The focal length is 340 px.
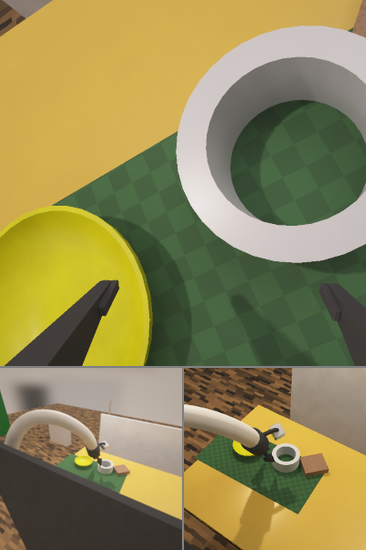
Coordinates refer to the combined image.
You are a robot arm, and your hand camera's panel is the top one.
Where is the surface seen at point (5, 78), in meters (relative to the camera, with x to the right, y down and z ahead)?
(-0.143, -0.085, 0.289)

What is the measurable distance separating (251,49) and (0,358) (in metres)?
0.23

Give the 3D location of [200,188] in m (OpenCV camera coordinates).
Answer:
(0.009, 0.002, 0.157)

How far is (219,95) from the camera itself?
0.16m

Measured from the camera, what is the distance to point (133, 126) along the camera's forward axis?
235 mm

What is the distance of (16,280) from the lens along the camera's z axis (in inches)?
9.14

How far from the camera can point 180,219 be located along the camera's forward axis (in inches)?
8.27

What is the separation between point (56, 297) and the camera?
0.23 metres

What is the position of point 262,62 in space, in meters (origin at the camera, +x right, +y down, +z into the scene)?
(0.037, -0.056, 0.157)

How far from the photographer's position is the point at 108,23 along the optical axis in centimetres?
25.9

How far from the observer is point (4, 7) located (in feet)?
5.13

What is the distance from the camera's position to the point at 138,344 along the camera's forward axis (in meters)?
0.19

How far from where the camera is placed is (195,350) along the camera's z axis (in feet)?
0.63
